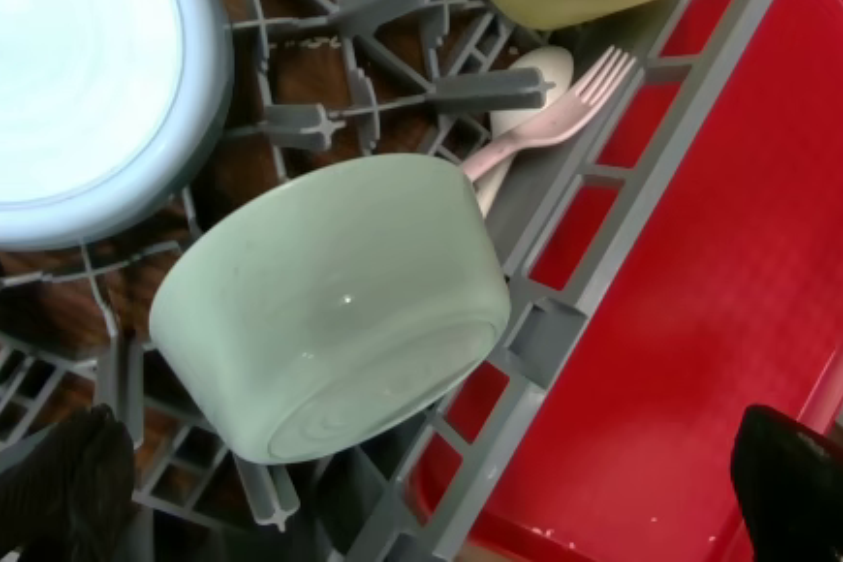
- Tell the distance of the fingers tips to the mint bowl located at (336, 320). Report lengths in inches.
- 3.0 in
- How far back from the lens is the fork, in inches?
- 10.1 in
- Before approaching the fork, how far must I move horizontally and vertically to be lined up, in inches?
- right by 2.5 in, up by 0.3 in
